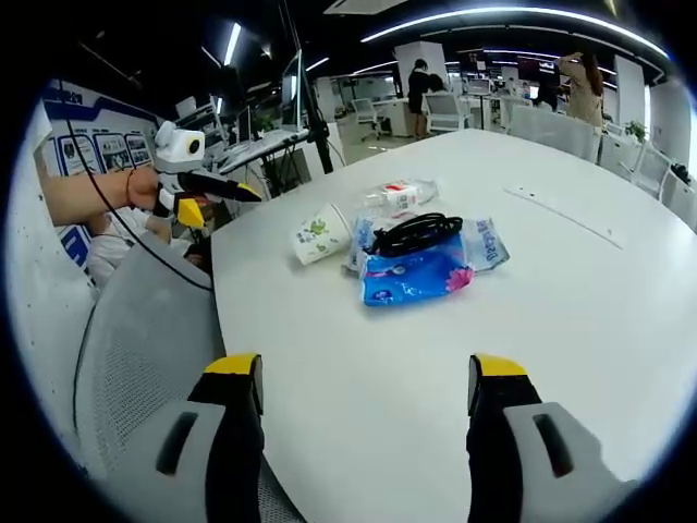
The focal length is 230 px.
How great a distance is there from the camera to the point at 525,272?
242mm

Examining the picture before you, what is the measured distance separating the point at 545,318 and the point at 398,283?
0.596 feet

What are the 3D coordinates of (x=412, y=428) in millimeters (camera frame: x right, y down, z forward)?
(43, 145, 147)

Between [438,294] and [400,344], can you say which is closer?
[400,344]

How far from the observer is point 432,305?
244 mm

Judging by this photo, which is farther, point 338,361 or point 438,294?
point 438,294

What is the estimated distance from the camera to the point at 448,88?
7.538 feet

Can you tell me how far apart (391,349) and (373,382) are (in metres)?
0.040

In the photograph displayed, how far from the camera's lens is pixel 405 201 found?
0.366m

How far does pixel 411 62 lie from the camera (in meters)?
3.681

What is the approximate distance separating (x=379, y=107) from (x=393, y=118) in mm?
470

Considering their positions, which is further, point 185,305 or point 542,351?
point 185,305

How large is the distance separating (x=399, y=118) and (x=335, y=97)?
1.695m

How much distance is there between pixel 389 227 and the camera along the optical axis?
0.355m

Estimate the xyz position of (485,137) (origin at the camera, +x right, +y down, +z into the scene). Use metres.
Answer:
(0.528, -0.495, 0.778)

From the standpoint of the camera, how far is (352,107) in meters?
4.239

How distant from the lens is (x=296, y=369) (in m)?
0.211
